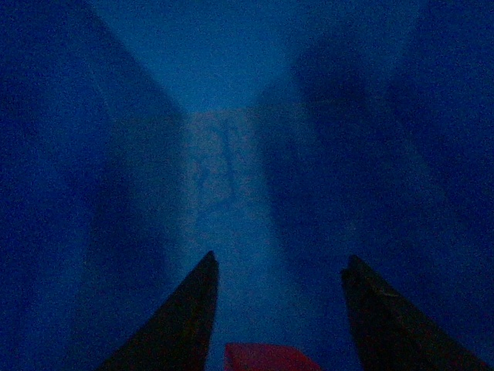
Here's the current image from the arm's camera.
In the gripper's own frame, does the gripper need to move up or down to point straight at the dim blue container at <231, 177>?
Down
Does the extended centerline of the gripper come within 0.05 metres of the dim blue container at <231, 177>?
No
